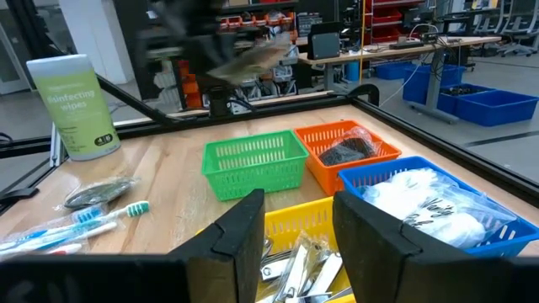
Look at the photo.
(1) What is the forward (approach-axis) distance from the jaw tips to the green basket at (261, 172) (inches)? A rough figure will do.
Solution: ~10 inches
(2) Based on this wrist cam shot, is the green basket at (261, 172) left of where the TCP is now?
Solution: Yes
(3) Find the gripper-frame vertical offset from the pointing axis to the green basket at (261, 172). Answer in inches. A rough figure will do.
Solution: 4 inches down
